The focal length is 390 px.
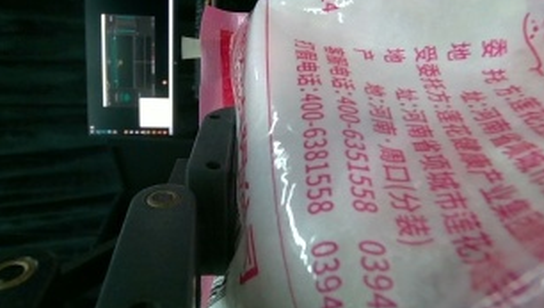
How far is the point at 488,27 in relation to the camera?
96mm

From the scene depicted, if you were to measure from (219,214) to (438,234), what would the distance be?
0.043 meters

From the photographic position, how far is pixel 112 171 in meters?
2.339

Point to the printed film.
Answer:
(418,148)

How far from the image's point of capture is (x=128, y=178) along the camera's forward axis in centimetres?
209.9

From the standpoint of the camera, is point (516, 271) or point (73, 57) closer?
point (516, 271)

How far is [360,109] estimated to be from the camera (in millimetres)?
89

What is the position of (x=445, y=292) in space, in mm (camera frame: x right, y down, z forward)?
(27, 22, 62)

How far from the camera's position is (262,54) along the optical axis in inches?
3.86

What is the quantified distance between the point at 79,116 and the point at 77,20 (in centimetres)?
55.3

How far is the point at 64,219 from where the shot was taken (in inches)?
93.58

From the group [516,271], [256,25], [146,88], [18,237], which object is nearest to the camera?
[516,271]

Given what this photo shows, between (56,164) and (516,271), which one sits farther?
(56,164)

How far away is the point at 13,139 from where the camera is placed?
7.402 feet

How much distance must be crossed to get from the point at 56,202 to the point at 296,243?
2662 mm

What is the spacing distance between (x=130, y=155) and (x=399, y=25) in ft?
6.936

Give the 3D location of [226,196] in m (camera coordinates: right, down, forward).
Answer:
(-0.010, 0.009, 0.085)

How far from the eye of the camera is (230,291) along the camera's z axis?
77 millimetres
